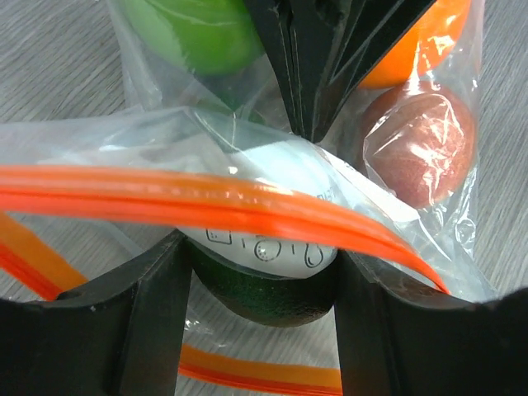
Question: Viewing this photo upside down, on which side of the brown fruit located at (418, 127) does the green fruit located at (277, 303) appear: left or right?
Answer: Right.

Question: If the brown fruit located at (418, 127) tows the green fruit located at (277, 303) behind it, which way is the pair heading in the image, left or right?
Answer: Right.

